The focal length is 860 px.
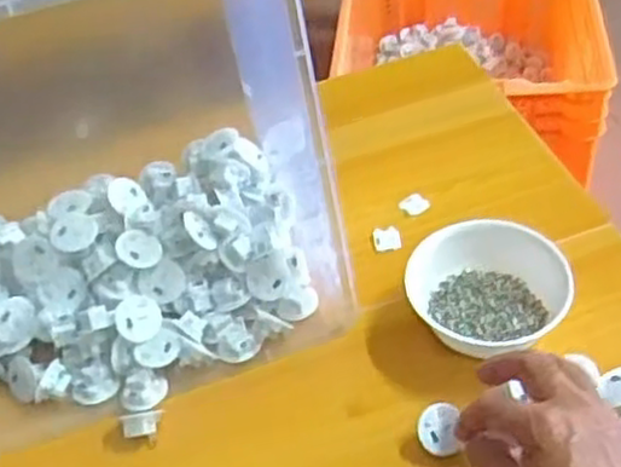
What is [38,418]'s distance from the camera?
24.60 inches

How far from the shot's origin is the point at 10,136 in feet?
2.18

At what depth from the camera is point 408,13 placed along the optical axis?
1570 mm

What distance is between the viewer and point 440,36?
1549mm

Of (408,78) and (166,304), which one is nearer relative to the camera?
(166,304)

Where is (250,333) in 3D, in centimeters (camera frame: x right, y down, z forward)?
(-4.3, 7.2, 63.1)

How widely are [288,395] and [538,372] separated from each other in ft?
0.63

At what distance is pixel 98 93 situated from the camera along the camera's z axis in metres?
0.66

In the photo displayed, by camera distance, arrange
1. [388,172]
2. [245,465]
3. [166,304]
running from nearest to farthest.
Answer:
[245,465], [166,304], [388,172]

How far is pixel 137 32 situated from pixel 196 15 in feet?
0.14

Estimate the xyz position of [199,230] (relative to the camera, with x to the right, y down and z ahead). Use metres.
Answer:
(-0.080, -0.002, 0.638)

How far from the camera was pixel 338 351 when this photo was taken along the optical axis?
625 millimetres

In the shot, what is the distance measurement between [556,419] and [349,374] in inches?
7.29

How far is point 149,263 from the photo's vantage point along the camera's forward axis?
63.5cm

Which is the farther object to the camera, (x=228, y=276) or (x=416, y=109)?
(x=416, y=109)

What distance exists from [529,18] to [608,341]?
103.8 centimetres

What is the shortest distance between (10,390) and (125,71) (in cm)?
24.4

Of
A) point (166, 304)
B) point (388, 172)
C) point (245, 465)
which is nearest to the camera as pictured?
point (245, 465)

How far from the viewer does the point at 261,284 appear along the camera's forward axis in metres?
0.65

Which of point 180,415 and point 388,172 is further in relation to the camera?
point 388,172

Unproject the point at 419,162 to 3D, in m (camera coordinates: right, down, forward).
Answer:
(0.097, -0.063, 0.758)

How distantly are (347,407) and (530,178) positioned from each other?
0.869 ft

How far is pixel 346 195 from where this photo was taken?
742mm
